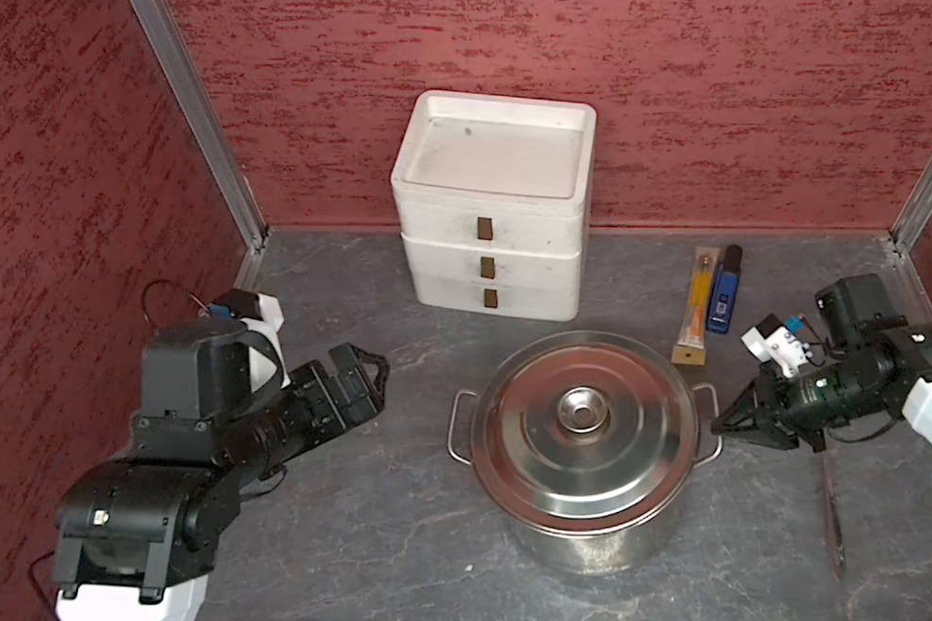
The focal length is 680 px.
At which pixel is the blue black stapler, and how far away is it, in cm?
(725, 293), 108.6 cm
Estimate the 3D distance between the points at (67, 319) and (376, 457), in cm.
40.5
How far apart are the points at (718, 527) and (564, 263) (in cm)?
42.0
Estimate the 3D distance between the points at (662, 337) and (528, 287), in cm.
23.2
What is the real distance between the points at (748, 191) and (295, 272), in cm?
80.4
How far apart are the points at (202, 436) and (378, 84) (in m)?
0.726
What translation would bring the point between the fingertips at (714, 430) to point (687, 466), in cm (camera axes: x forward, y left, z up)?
-1.9, 3.4, -3.5
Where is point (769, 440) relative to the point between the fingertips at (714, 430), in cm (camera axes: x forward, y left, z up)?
-6.5, -4.1, 0.3
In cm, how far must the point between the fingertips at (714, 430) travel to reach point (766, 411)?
10.3
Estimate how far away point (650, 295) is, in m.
1.146
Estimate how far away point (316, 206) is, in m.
1.236
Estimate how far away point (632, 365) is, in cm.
82.3
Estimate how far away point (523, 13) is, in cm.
94.5
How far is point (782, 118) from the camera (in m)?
1.087
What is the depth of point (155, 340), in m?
0.435
